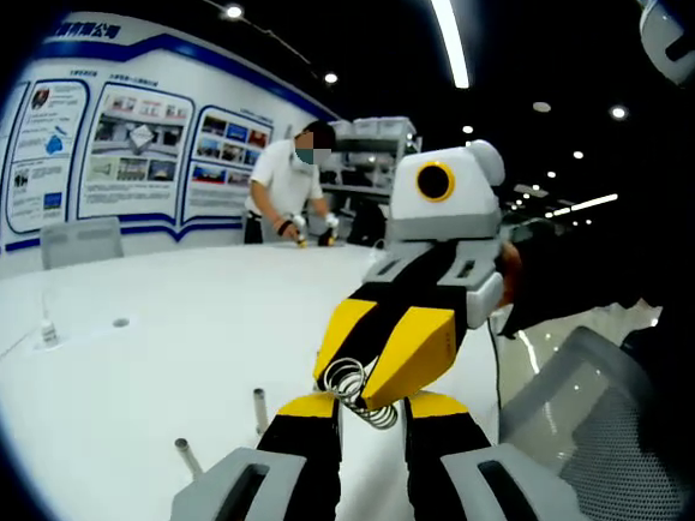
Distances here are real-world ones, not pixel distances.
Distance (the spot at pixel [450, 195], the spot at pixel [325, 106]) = 362 centimetres
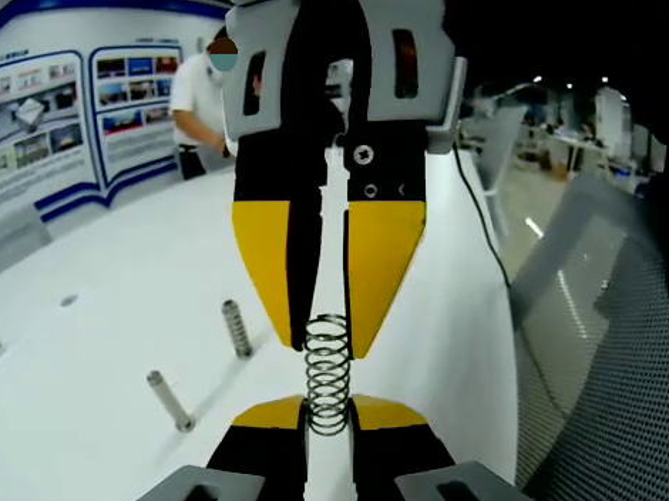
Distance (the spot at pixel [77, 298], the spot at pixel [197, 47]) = 284 centimetres
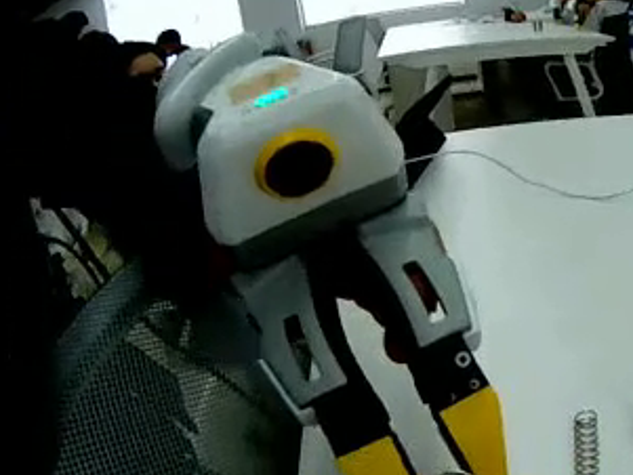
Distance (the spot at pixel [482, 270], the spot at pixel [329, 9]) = 444 centimetres
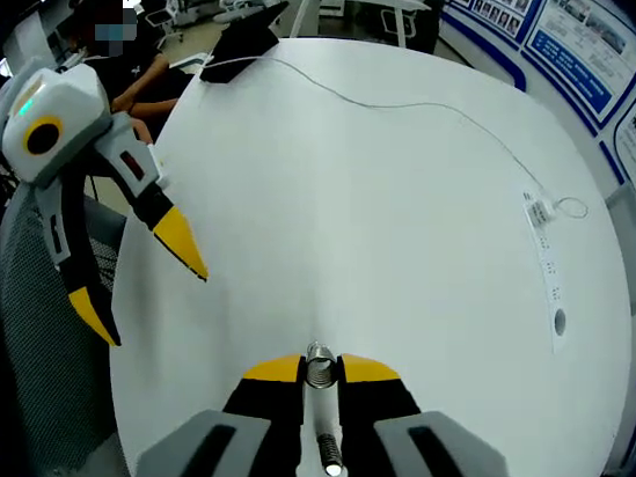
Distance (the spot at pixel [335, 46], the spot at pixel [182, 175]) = 45 centimetres
